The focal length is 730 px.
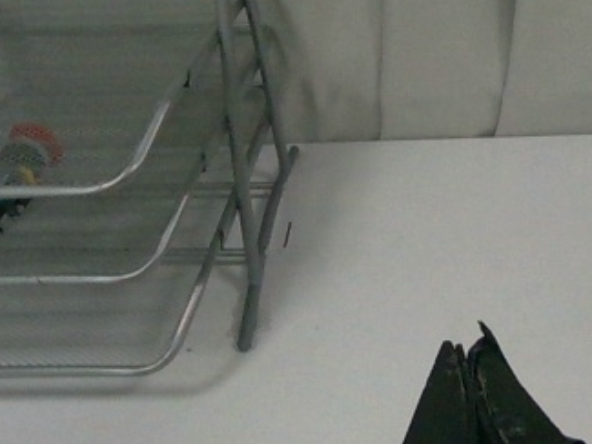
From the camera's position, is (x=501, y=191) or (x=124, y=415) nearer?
(x=124, y=415)

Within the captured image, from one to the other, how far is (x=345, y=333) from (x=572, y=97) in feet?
1.13

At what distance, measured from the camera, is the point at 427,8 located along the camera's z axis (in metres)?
0.62

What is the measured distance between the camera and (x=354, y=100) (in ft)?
2.25

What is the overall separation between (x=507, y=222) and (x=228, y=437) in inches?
11.37

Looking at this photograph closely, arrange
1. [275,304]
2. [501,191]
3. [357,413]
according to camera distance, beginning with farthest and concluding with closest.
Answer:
[501,191]
[275,304]
[357,413]

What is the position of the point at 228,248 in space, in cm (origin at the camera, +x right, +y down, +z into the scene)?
(-5.1, 2.0, 58.0)

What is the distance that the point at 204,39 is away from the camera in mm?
457

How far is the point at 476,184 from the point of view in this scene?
2.083 feet

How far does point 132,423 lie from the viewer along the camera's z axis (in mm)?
454

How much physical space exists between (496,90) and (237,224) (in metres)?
0.28

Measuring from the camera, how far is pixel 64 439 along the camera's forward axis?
449mm

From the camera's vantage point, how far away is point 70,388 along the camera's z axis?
0.48 m

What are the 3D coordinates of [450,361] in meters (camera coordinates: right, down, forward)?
(0.020, 0.018, 0.090)

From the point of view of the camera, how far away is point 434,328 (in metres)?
0.49

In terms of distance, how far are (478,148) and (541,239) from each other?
0.499 ft

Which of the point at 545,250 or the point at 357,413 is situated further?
the point at 545,250

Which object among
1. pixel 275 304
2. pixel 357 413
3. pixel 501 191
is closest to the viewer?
pixel 357 413

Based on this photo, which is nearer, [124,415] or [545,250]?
[124,415]

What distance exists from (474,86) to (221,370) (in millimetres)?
360

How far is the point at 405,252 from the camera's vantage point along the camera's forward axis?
566mm

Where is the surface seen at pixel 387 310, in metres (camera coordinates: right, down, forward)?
(0.065, 0.062, 0.514)

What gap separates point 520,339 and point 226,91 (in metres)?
0.25
